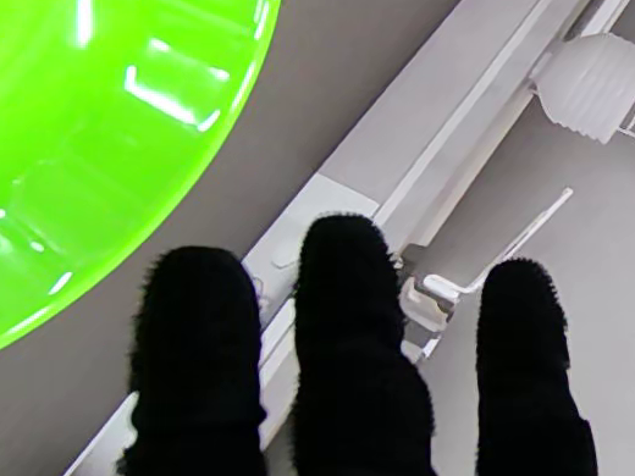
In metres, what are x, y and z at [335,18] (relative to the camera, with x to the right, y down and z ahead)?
(0.013, -0.132, 0.417)

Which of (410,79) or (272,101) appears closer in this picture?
(272,101)

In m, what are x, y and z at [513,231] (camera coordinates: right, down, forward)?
(0.141, -0.005, 0.470)

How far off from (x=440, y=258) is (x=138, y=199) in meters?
0.27

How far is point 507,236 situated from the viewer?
469 millimetres

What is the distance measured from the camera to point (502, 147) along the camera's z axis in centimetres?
50.2

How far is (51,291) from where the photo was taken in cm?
23.3

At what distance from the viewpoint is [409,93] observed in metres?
0.54

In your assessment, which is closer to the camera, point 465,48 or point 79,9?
point 79,9

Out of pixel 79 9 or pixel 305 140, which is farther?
pixel 305 140

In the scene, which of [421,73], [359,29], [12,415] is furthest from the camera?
[421,73]

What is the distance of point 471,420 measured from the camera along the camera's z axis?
42.1 cm

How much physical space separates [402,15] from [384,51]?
0.099ft

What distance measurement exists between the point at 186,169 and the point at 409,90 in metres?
0.34

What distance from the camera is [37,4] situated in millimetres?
227

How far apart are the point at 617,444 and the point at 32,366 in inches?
12.87

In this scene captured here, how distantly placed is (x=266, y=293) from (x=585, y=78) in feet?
0.98

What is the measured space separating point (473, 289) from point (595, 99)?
189 mm

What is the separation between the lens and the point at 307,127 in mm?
478

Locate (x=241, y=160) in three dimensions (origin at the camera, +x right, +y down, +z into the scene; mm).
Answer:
(-42, -46, 427)

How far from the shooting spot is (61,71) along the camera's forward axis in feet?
0.79

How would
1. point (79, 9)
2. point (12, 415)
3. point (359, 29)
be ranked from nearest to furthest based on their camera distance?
point (79, 9) → point (12, 415) → point (359, 29)

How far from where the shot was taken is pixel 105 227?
242mm
